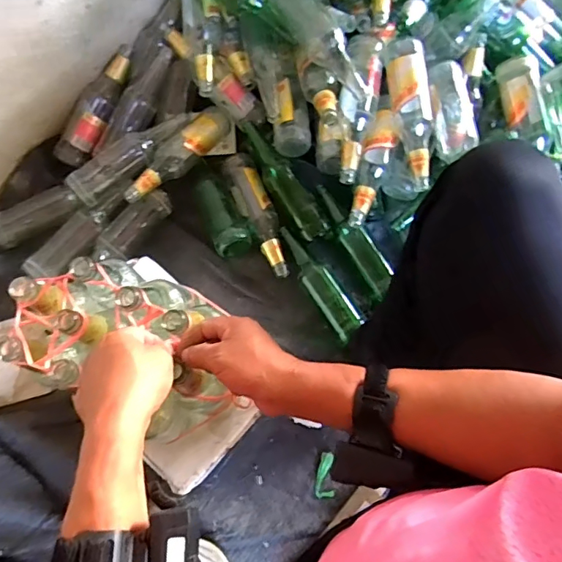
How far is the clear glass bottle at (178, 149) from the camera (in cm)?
94.7
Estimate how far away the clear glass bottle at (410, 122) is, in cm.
86.0
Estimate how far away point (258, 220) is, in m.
0.921
